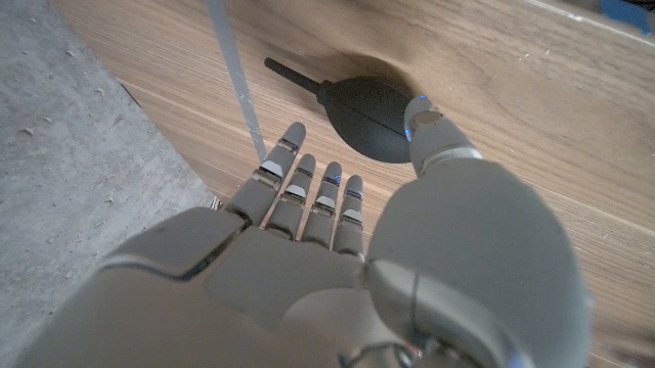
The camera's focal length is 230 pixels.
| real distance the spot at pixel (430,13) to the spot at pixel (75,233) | 51 centimetres |
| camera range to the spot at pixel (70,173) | 31 centimetres |
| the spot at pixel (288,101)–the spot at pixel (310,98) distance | 3 centimetres |
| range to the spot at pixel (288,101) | 23 centimetres |
